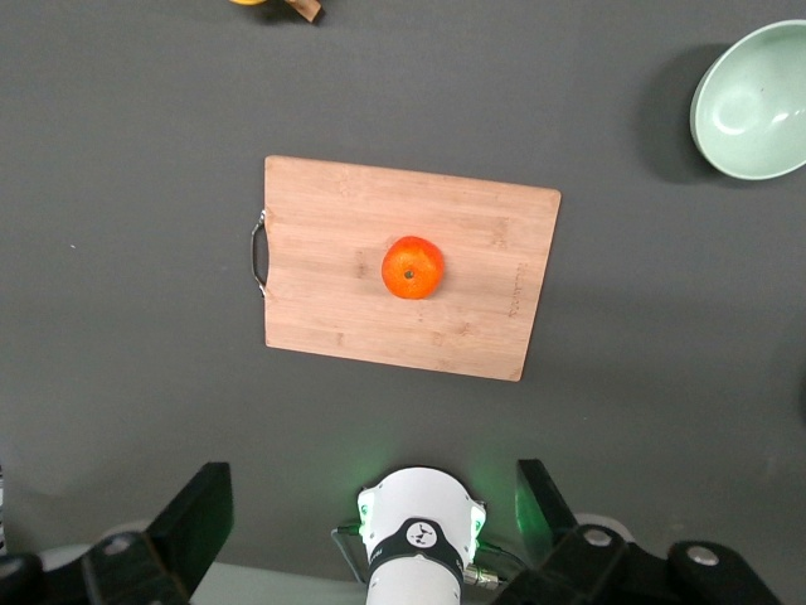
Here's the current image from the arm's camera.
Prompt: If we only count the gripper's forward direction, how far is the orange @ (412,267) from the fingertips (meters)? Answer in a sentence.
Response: In the gripper's forward direction, the gap from the tips to the orange @ (412,267) measures 0.358 meters.

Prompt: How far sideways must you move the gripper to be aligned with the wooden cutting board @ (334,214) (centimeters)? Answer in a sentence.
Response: The lateral shift required before the jaws line up with the wooden cutting board @ (334,214) is 7.3 centimeters left.

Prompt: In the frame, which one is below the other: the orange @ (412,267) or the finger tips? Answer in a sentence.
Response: The finger tips appear below the orange @ (412,267) in the frame.

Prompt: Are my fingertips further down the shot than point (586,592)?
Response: No.

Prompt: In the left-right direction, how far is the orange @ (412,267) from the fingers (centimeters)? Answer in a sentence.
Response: Centering the tool tip on the orange @ (412,267) calls for a sideways translation of 1.6 centimeters right.

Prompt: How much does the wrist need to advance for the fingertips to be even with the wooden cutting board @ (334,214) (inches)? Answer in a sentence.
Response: For the fingertips to be even with the wooden cutting board @ (334,214), the arm must advance 16.1 inches.

